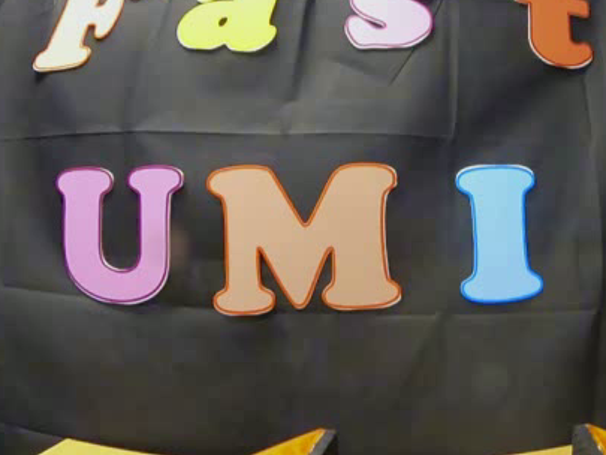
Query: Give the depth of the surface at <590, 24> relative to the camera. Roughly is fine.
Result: 0.96 meters
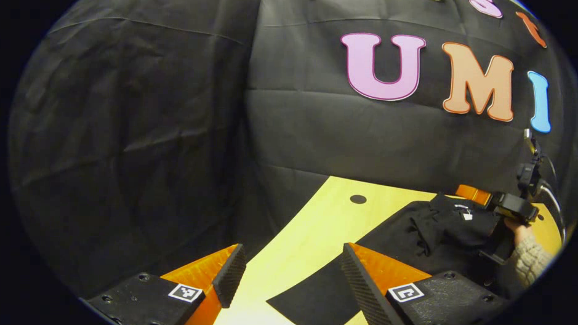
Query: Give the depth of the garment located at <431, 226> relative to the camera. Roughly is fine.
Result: 0.35 meters
